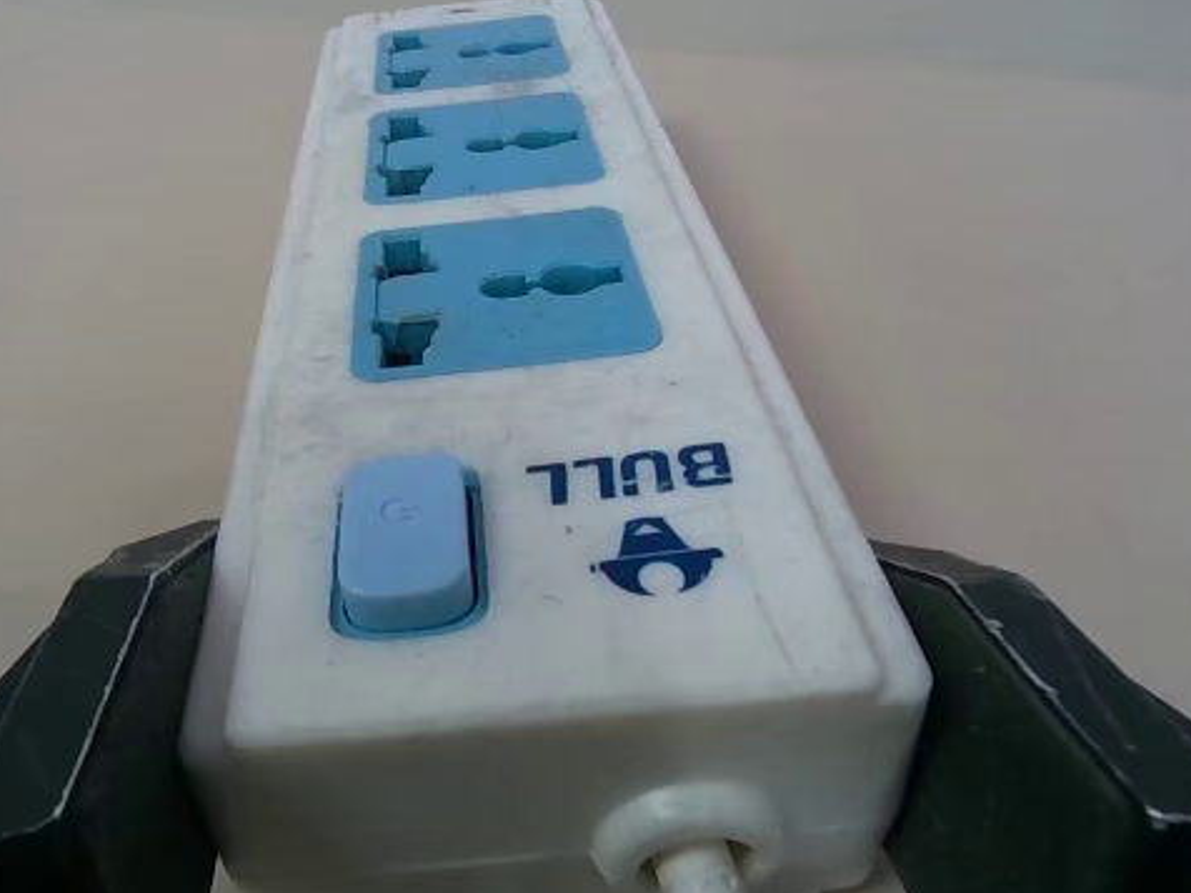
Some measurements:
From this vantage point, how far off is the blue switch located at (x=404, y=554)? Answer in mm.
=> 77 millimetres
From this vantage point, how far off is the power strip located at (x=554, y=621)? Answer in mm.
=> 75 millimetres
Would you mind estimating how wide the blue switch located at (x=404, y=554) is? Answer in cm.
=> 1 centimetre
